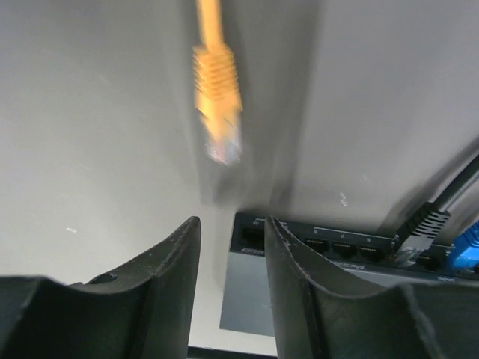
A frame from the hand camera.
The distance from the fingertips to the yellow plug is 6 centimeters.
